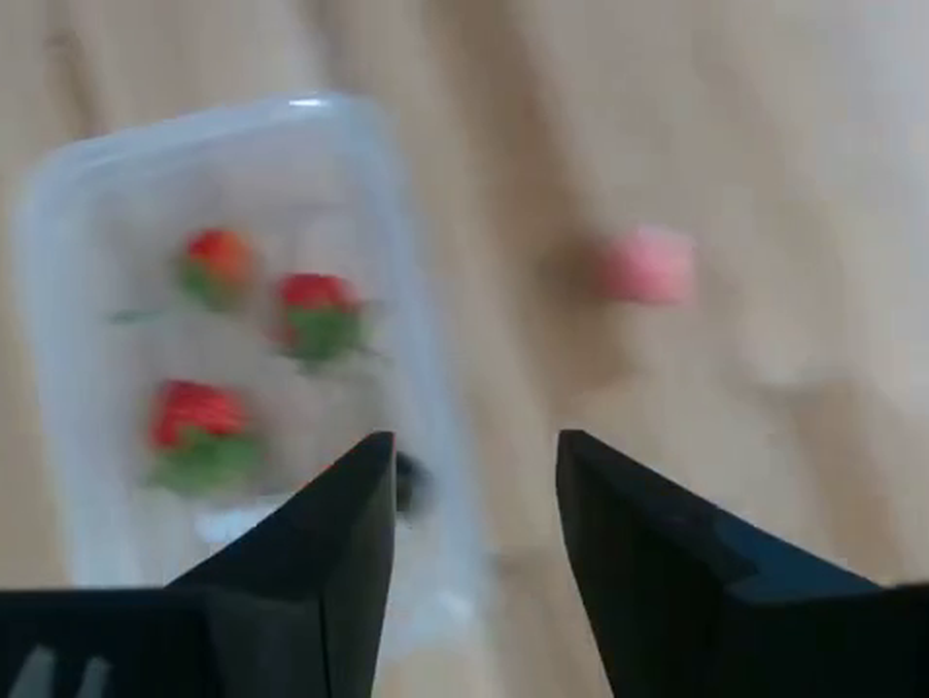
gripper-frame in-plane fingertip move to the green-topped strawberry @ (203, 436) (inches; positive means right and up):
[-3.5, -2.0]
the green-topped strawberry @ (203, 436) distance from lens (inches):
8.7
